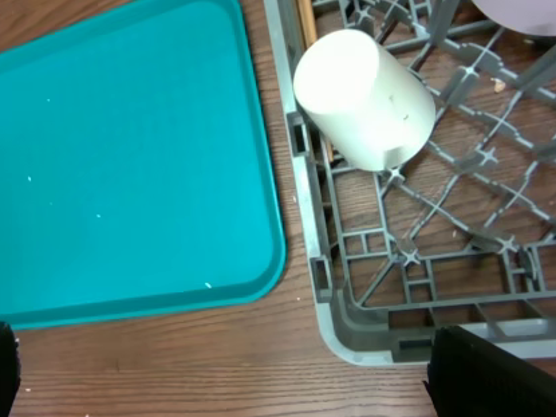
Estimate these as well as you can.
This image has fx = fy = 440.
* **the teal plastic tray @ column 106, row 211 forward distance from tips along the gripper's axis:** 322 millimeters.
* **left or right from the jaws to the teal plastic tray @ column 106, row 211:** Left.
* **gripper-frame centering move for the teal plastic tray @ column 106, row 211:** 121 millimeters to the left / 135 millimeters down.
